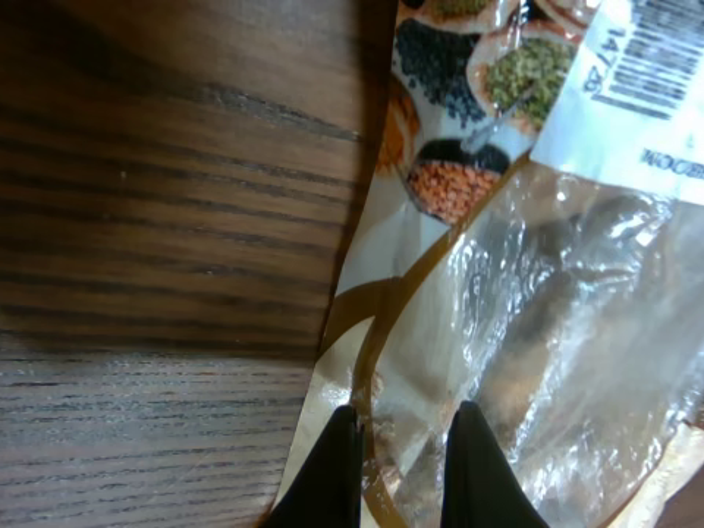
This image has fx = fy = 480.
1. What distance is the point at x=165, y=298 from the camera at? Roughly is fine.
9 centimeters
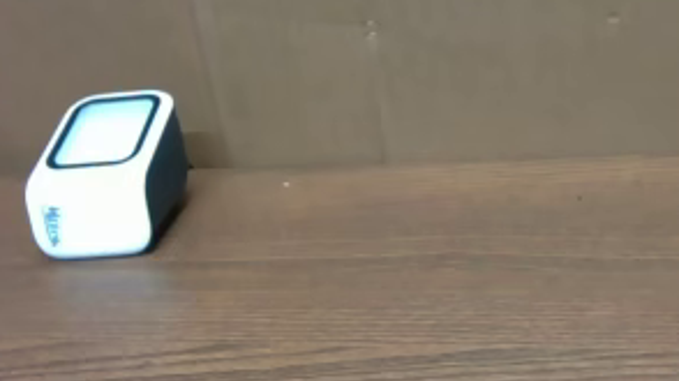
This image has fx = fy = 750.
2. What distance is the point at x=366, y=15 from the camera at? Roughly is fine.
61 centimeters
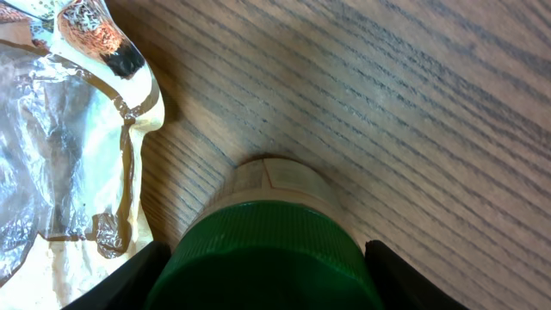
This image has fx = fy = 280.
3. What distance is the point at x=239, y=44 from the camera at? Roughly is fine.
13 centimeters
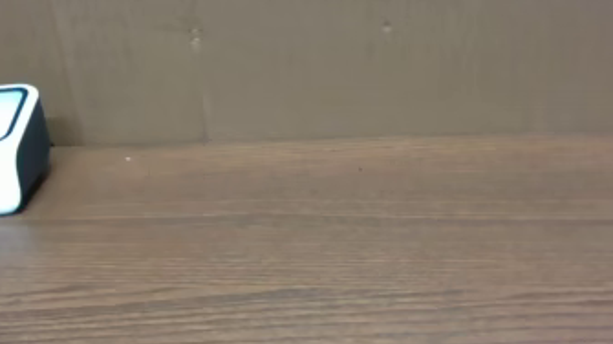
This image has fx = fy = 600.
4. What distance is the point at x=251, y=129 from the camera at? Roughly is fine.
65 centimeters
